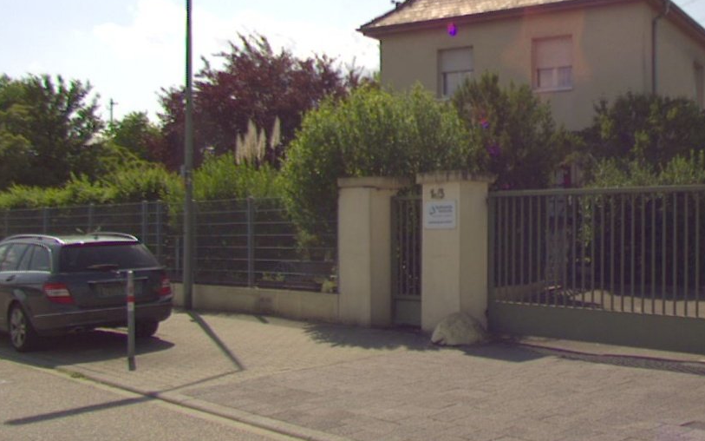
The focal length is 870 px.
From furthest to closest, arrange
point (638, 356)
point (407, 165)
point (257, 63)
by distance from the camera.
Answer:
point (257, 63) > point (407, 165) > point (638, 356)

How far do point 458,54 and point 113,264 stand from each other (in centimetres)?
1510

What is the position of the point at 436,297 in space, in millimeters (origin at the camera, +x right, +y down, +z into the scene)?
(1378, 1203, 13947)

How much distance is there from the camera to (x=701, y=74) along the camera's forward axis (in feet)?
85.1

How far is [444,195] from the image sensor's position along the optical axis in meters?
11.4

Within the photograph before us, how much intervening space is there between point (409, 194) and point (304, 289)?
2.52 meters

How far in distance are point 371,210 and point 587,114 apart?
442 inches

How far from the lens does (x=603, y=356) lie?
9.63 metres

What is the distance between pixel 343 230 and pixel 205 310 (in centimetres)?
408

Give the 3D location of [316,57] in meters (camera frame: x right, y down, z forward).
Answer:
(-0.98, -4.85, 27.14)

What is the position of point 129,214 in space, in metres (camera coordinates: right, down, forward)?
(-4.54, -0.12, 19.32)

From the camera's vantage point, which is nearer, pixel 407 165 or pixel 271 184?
pixel 407 165

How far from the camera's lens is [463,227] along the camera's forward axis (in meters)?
11.2

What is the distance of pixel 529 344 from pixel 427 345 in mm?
1314

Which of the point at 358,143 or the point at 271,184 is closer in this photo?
the point at 358,143

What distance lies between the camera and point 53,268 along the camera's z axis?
38.3ft

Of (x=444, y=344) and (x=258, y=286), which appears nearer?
(x=444, y=344)

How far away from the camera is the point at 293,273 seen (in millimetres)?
16519

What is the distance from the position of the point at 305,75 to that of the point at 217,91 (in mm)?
2782

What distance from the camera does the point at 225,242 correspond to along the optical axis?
1823 cm

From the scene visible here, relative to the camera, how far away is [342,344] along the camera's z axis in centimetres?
1116

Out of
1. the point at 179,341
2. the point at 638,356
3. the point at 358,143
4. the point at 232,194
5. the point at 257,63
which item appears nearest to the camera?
the point at 638,356

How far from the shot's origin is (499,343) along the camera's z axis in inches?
428
